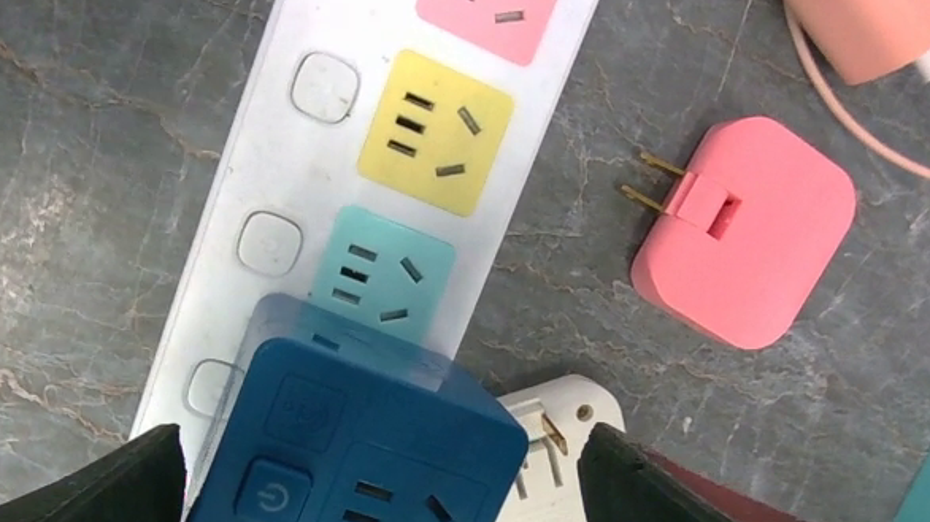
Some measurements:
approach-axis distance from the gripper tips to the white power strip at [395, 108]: 8.0 cm
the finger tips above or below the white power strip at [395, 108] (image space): below
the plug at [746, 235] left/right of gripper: right
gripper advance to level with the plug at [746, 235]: 8.6 cm
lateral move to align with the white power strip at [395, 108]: right: 0.3 cm
